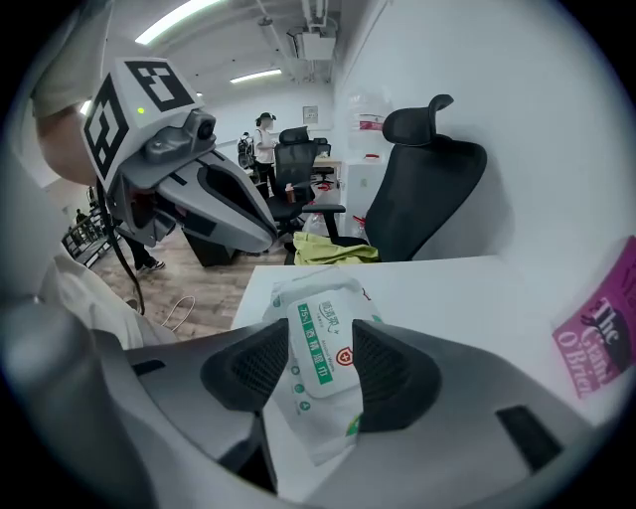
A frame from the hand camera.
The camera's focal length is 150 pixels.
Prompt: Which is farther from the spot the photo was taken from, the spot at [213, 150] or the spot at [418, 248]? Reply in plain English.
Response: My answer is the spot at [418, 248].

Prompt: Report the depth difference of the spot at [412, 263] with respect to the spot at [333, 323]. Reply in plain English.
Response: The spot at [412, 263] sits 5.0 inches further back.

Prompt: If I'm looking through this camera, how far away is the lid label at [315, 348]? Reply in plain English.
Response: That's 5.0 inches.

